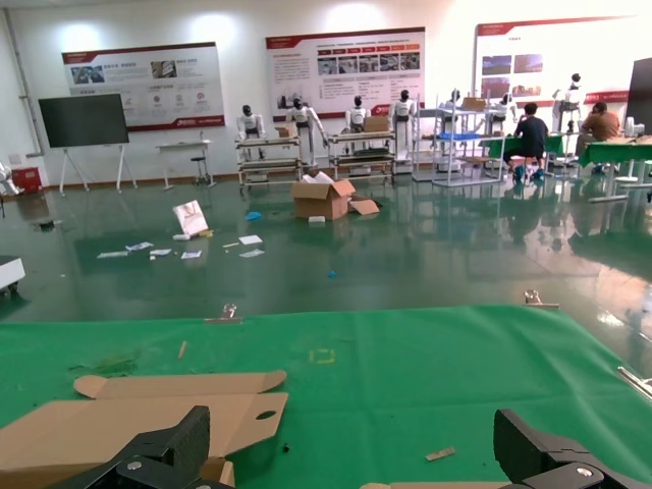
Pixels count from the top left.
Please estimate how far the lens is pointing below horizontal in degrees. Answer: 17
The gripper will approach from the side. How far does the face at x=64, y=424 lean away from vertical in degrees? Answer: 74
